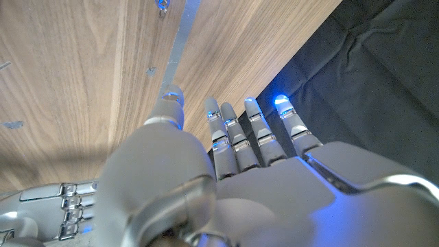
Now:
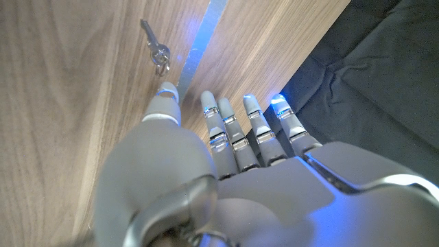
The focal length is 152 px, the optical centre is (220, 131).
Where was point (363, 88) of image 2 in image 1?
[384, 57]
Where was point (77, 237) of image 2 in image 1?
[111, 150]
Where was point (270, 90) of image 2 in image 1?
[280, 52]
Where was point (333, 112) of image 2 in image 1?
[344, 82]
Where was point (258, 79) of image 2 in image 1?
[264, 37]
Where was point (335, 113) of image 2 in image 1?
[347, 83]
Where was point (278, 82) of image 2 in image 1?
[289, 44]
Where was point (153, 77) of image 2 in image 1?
[157, 19]
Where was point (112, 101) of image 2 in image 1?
[127, 36]
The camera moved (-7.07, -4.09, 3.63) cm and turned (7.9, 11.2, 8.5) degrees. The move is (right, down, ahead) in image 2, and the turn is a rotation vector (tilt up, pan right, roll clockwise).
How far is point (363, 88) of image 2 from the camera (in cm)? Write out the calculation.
Same point in image 1: (384, 57)
Lens distortion: small, but non-square pixels can throw off triangulation
Depth by eye ≈ 31.0 cm
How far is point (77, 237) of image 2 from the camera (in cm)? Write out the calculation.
Same point in image 1: (111, 150)
Lens distortion: small, but non-square pixels can throw off triangulation
Depth by eye ≈ 28.4 cm
